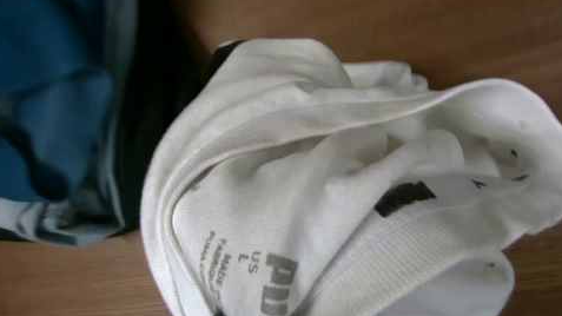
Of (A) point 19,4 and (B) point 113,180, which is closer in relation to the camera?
(A) point 19,4

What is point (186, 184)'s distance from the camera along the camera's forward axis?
9.8 cm

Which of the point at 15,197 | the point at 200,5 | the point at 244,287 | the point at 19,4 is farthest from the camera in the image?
the point at 200,5

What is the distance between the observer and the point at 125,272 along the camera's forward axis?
1.133 feet

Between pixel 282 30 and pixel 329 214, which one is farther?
pixel 282 30

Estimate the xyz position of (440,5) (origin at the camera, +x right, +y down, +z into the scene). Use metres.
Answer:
(0.110, -0.105, 0.265)

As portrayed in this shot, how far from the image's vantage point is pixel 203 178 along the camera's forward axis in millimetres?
97

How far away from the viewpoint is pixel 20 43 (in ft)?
0.827

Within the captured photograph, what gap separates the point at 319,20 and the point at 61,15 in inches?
7.00

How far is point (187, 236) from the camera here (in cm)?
9.1

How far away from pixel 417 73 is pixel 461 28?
0.040m

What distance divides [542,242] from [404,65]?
145 millimetres

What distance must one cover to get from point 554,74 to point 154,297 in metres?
0.348

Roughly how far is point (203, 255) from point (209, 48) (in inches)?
10.40

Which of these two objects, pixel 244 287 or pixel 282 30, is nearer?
pixel 244 287

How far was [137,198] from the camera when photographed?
0.303 meters

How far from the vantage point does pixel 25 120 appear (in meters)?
0.276

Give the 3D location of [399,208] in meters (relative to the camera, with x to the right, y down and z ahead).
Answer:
(0.026, 0.011, 0.084)

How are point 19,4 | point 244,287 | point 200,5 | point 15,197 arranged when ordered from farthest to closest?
point 200,5
point 15,197
point 19,4
point 244,287

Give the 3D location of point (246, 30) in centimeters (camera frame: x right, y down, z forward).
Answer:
(-2.8, -10.3, 31.0)

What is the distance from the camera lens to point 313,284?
0.078 metres

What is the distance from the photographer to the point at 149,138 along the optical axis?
29.1 centimetres

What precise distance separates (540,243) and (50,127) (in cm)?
34.5
